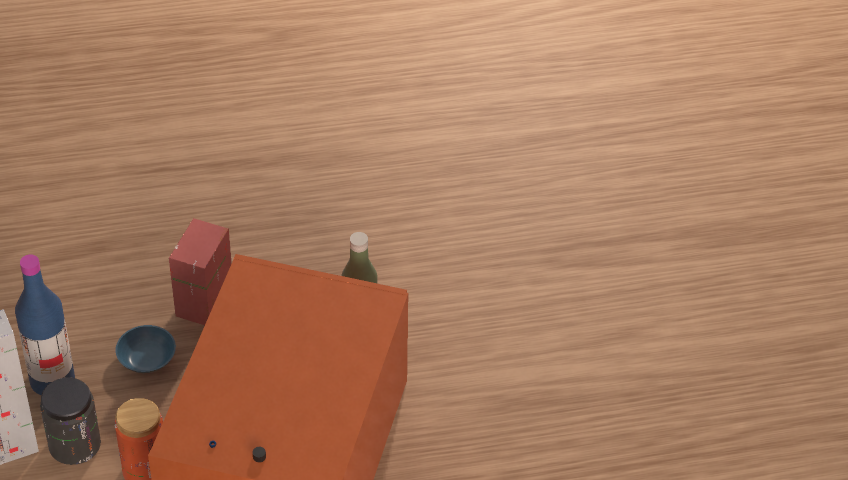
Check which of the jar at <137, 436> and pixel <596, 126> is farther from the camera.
Pixel <596, 126> is the farther one.
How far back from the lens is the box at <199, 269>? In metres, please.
The camera is 3.43 m from the box at <199, 269>.
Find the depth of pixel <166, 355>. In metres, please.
Its depth is about 3.49 m.
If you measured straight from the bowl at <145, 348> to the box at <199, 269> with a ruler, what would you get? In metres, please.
Straight line: 0.18 m.
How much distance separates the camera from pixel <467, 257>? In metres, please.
It's about 3.66 m away.
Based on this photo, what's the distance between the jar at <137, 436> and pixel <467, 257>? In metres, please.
Estimated: 0.74 m.
